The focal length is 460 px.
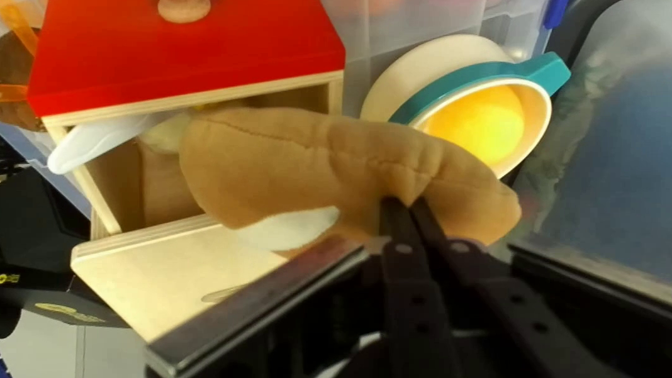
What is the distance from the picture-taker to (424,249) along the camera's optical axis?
12.4 centimetres

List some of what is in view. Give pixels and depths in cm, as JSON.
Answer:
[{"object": "golden-tan bread plushy", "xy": [291, 163], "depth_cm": 15.8}, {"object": "drawer", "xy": [197, 37], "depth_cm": 18.4}]

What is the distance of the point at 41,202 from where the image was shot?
0.434 m

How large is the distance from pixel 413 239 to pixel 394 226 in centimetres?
1.0

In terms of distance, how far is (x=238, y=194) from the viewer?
0.167m

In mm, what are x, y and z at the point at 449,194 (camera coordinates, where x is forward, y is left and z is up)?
(153, -37, -2)

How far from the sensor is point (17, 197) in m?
0.435

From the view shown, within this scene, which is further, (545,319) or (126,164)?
(126,164)

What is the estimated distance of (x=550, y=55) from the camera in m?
0.292

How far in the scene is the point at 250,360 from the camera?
0.088m

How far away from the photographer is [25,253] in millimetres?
430

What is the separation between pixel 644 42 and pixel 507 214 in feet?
1.071

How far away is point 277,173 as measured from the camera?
16.0cm

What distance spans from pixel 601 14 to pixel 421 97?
238 mm

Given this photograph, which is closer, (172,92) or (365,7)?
(172,92)

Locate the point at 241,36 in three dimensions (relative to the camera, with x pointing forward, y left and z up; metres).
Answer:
(0.185, 0.038, 0.062)

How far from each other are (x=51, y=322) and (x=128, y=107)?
129.2 centimetres

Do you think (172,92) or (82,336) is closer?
(172,92)
